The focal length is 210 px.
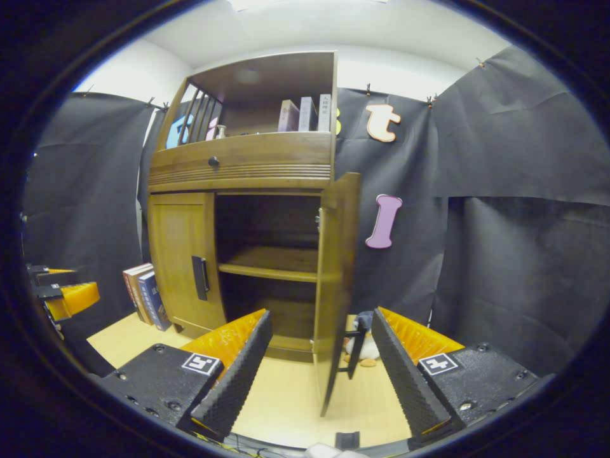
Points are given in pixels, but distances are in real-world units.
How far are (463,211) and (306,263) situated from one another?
499 millimetres

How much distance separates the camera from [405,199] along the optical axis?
654mm

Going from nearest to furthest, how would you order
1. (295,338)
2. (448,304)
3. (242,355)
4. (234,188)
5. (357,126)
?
(242,355), (234,188), (295,338), (448,304), (357,126)

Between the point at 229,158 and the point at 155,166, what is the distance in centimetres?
19.7

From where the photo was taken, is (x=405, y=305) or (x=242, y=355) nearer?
(x=242, y=355)

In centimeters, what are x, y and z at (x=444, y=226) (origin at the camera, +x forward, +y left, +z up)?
(63.4, -52.1, 1.3)

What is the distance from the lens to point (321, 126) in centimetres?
43.8

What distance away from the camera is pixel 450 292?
518 millimetres

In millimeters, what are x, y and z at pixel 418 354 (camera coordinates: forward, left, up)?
(70, -55, -71)

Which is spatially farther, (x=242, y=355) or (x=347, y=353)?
(x=347, y=353)

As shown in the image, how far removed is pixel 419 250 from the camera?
2.175ft

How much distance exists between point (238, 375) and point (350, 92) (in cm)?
92.7

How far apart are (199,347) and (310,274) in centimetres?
28.6

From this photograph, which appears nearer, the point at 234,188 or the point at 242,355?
the point at 242,355

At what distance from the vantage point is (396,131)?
63.0 cm

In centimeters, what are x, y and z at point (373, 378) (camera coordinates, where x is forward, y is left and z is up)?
(30.4, -13.8, -36.3)

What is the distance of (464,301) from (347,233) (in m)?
0.588

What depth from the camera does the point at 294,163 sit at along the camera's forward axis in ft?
1.008

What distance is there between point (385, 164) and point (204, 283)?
0.681m

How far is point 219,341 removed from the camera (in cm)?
9.2

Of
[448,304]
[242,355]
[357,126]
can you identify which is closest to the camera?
[242,355]

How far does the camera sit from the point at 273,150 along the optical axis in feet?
1.012

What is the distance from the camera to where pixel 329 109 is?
426 millimetres
